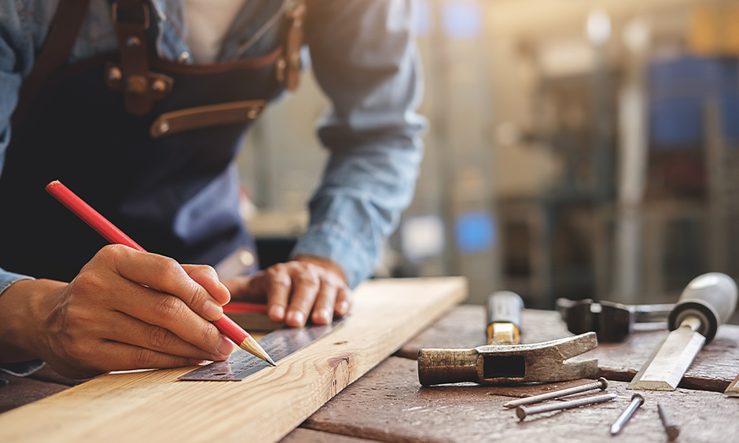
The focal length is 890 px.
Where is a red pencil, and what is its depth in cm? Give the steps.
Location: (130, 243)
Endpoints: (49, 183), (274, 365)
Size in the image = sqrt((274 - 49)^2 + (365 - 183)^2) = 289 px
Physical size ≈ 18.7 cm
Depth = focal length * physical size / size in the image = 890 * 18.7 / 289 = 57.6 cm
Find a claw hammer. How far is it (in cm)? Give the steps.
Location: (508, 354)
Endpoints: (418, 359), (594, 348)
Size in the image = sqrt((594 - 418)^2 + (359 - 348)^2) = 176 px
Physical size ≈ 11.3 cm
Depth = focal length * physical size / size in the image = 890 * 11.3 / 176 = 57.1 cm
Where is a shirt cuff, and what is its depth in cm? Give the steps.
Location: (336, 250)
Endpoints: (305, 232), (371, 271)
Size in the image = sqrt((371 - 305)^2 + (271 - 232)^2) = 77 px
Physical size ≈ 7.0 cm
Depth = focal length * physical size / size in the image = 890 * 7.0 / 77 = 80.9 cm
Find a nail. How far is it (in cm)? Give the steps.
Location: (558, 393)
Endpoints: (503, 406), (608, 382)
Size in the image = sqrt((608 - 503)^2 + (406 - 382)^2) = 108 px
Physical size ≈ 6.6 cm
Depth = focal length * physical size / size in the image = 890 * 6.6 / 108 = 54.4 cm
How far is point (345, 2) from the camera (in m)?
0.869
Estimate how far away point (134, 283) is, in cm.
55.8
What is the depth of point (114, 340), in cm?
57.2
